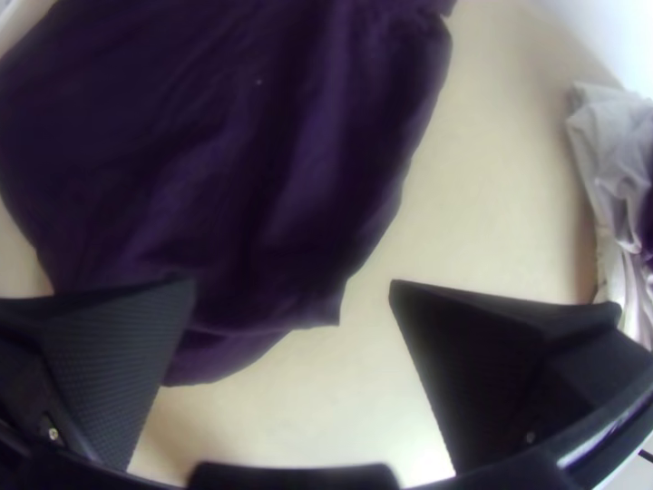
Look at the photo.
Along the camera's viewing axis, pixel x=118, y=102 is 0.216 m out.
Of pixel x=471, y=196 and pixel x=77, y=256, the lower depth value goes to pixel x=77, y=256.
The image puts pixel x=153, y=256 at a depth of 0.188 m.
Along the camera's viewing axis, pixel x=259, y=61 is 0.220 m out.
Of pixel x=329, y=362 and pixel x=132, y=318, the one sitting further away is pixel x=329, y=362.
